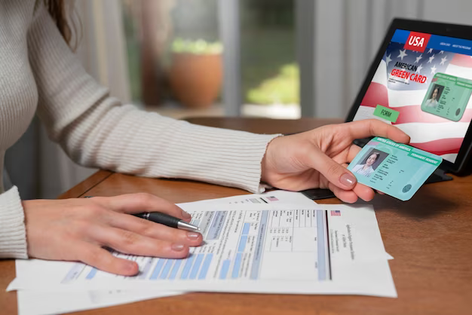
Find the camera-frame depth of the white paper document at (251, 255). 60 centimeters
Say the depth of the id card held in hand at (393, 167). 68 centimeters
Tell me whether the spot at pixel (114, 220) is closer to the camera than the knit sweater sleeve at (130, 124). yep
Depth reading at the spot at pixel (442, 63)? 73 centimeters
